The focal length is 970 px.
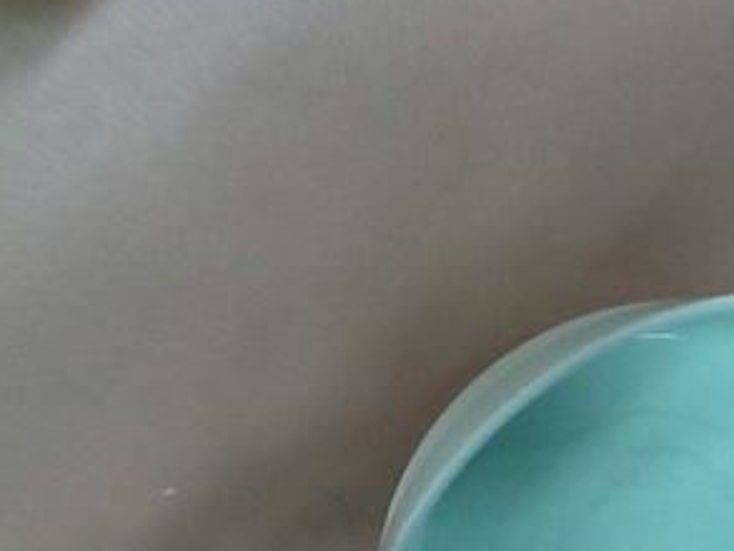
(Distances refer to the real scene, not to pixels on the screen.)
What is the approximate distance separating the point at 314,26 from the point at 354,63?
0.010m

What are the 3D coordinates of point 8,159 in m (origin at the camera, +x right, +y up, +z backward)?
(-0.068, 0.022, -0.190)

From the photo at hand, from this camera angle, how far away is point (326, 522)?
21.2 cm

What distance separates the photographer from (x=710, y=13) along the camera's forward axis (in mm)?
191

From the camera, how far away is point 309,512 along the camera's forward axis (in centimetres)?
21.1

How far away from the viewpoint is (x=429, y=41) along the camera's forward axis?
0.189 metres

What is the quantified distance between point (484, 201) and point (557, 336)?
0.034m

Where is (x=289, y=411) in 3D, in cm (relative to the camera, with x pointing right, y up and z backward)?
(-1.6, -2.8, -20.5)

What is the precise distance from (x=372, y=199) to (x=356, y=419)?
0.154ft

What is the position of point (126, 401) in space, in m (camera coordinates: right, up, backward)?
(-0.049, -0.026, -0.203)

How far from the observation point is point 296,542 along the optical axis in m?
0.212

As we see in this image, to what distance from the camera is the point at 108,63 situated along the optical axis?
0.187m

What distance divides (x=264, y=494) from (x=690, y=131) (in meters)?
0.118

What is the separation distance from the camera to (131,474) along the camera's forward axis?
206 millimetres

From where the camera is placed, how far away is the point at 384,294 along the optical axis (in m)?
0.201

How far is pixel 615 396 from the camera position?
0.612ft

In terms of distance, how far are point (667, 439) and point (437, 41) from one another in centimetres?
9.1

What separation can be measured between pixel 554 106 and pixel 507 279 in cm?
3.7
